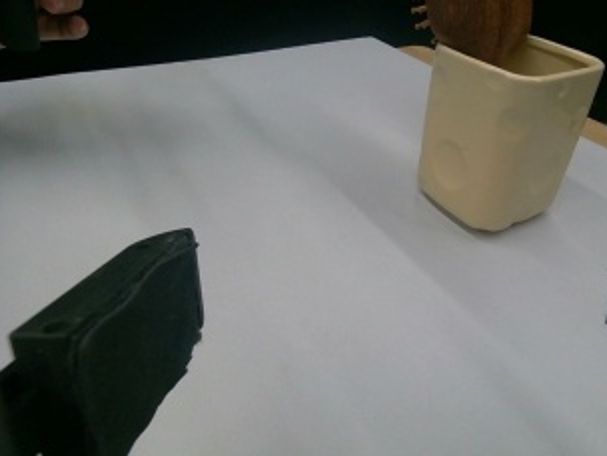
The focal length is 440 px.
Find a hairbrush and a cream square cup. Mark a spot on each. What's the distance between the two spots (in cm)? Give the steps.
Hairbrush: at (474, 7), depth: about 25.5 cm
Cream square cup: at (506, 113), depth: about 23.9 cm
Difference across the image: about 6.8 cm
Depth difference = 25.5 - 23.9 = 1.6 cm
Distance = sqrt(difference across the image^2 + depth difference^2) = sqrt(6.8^2 + 1.6^2) = 7.0 cm
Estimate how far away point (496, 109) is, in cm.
24.0
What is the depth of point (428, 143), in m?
0.298
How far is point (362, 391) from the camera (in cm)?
19.9
